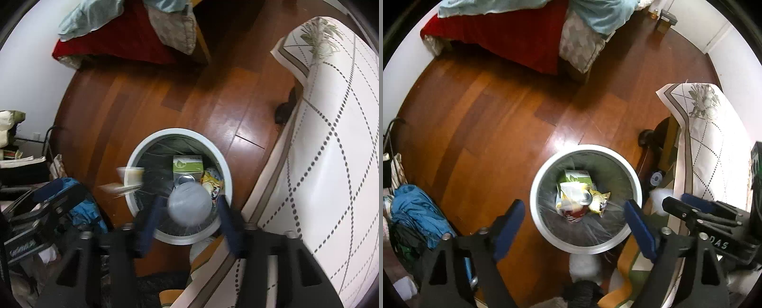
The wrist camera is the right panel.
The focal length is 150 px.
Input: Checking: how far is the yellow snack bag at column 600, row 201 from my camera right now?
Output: Estimated at 44.2 cm.
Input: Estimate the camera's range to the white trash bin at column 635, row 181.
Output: Roughly 31.2 cm.
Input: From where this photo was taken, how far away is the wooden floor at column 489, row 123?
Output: 58.9 cm.
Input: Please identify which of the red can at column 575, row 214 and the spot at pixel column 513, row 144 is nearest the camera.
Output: Closer: the red can at column 575, row 214
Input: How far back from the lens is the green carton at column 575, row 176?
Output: About 43.4 cm.
